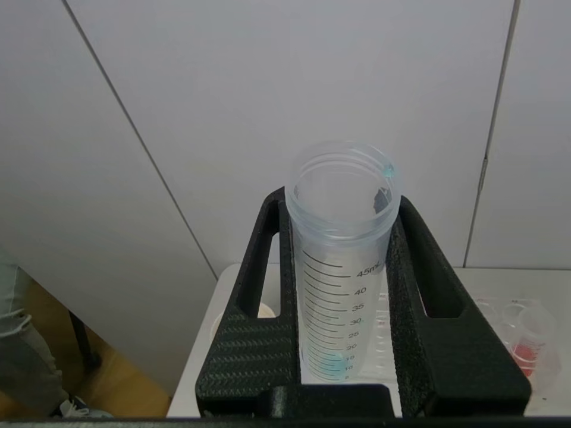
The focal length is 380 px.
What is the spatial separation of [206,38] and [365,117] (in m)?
0.174

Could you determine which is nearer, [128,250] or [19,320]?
[128,250]

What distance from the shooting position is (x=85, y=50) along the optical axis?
404mm

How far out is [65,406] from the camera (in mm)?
1250

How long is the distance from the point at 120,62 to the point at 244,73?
13.3 cm

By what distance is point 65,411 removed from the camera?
4.092 ft

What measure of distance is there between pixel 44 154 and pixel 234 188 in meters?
0.267

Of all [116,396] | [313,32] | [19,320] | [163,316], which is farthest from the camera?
[116,396]

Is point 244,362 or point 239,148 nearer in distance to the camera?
point 244,362

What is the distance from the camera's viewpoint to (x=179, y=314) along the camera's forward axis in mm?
836

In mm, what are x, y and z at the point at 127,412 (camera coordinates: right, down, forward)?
(-543, 685, 1349)

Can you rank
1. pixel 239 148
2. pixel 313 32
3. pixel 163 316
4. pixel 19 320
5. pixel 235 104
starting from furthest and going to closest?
pixel 19 320 → pixel 163 316 → pixel 239 148 → pixel 235 104 → pixel 313 32

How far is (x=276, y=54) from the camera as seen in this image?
366 mm

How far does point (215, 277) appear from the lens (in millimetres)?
690

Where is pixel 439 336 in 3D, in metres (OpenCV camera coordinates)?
(0.030, 0.024, 0.072)

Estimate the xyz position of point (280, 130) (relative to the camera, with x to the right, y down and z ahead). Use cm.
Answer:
(-0.5, -9.3, 43.0)

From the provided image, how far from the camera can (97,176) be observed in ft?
1.801

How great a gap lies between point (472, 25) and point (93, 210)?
1.874ft

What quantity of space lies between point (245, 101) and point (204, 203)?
0.185m

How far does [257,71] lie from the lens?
0.382 metres

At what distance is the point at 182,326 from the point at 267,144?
58.9 centimetres

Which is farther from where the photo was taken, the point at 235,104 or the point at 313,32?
the point at 235,104

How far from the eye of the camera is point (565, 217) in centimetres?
43.8
